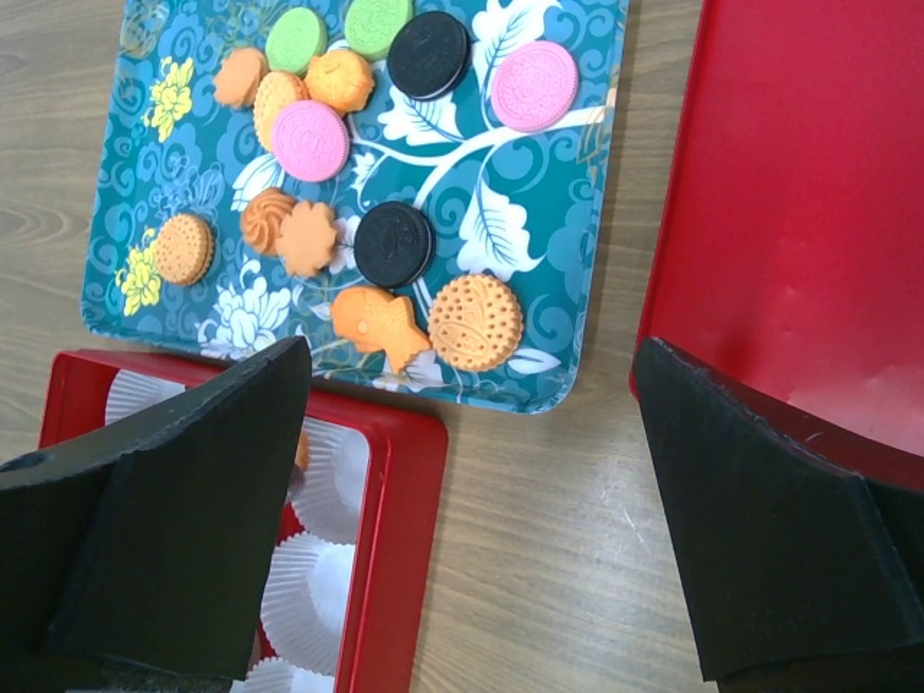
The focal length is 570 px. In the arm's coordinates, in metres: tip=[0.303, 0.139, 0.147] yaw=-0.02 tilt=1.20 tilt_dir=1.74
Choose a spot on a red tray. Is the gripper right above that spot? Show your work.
Red tray: pixel (787, 275)
Going straight down, the gripper lands at: (587, 450)
Error right in the picture ~ 0.091 m
Error up in the picture ~ 0.067 m
Picture right, in the arm's axes = (cos(yaw), sin(yaw)) = (cos(-0.02), sin(-0.02)) = (1.000, -0.020)
Picture up, in the arm's axes = (-sin(yaw), cos(yaw)) = (0.020, 1.000)
Move = error right * picture right + error up * picture up = 0.091 * (1.000, -0.020) + 0.067 * (0.020, 1.000) = (0.092, 0.065) m
Goal = tip + move = (0.303, 0.139) + (0.092, 0.065) = (0.395, 0.204) m
Distance to move = sqrt(0.092**2 + 0.065**2) = 0.113 m
Lined up (within 0.02 m)? 0.113 >= 0.02, so no
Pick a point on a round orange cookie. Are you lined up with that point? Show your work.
Round orange cookie: pixel (280, 90)
Going straight down, the gripper lands at: (587, 450)
Error right in the picture ~ -0.153 m
Error up in the picture ~ 0.209 m
Picture right, in the arm's axes = (cos(yaw), sin(yaw)) = (cos(-0.02), sin(-0.02)) = (1.000, -0.020)
Picture up, in the arm's axes = (-sin(yaw), cos(yaw)) = (0.020, 1.000)
Move = error right * picture right + error up * picture up = -0.153 * (1.000, -0.020) + 0.209 * (0.020, 1.000) = (-0.149, 0.212) m
Goal = tip + move = (0.303, 0.139) + (-0.149, 0.212) = (0.154, 0.351) m
Distance to move = sqrt((-0.149)**2 + 0.212**2) = 0.259 m
Lined up (within 0.02 m)? 0.259 >= 0.02, so no
